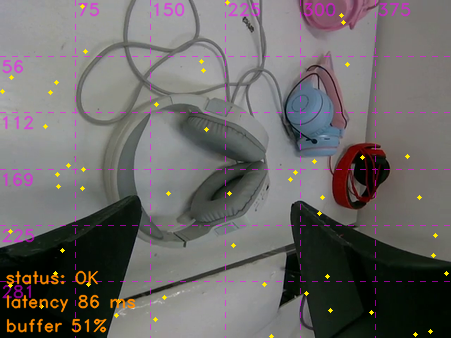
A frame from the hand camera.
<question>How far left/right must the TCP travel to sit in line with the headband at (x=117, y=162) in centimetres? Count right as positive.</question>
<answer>-10</answer>
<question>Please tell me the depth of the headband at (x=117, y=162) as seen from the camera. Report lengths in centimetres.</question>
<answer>27</answer>
